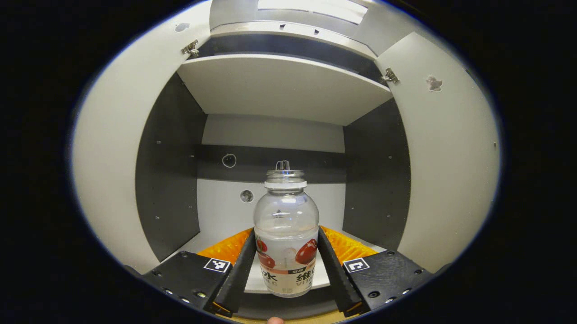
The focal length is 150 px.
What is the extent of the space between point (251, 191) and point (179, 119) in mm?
286

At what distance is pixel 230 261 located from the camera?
0.074 m

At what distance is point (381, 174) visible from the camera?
0.979 feet

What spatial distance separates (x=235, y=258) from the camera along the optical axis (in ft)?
0.261

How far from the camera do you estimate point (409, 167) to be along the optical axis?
0.214 metres

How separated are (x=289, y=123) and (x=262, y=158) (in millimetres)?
151

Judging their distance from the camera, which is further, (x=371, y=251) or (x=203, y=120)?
(x=203, y=120)

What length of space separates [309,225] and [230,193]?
12.93 inches

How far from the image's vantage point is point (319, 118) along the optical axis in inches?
16.99

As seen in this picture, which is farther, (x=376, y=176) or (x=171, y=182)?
(x=376, y=176)

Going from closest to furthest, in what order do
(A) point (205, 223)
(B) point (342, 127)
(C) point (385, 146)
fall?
(C) point (385, 146) < (A) point (205, 223) < (B) point (342, 127)

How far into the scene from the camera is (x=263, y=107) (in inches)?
14.63

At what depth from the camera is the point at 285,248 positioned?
98 millimetres

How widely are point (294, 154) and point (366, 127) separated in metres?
0.237

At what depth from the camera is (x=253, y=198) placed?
0.394 metres

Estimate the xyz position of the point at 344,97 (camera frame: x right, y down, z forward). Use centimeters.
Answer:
(13.9, -18.4, 30.1)

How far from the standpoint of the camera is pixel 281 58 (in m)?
0.187

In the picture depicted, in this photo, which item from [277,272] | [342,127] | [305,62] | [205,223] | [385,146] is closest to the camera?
[277,272]

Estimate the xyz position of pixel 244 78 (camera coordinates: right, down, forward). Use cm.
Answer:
(-8.7, -19.9, 23.6)

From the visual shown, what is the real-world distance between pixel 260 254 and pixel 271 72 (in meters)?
0.318

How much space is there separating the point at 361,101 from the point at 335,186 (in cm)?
30.9

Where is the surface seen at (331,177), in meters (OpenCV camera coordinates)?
(0.141, 0.050, 0.449)

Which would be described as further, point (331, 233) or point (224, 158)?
point (224, 158)
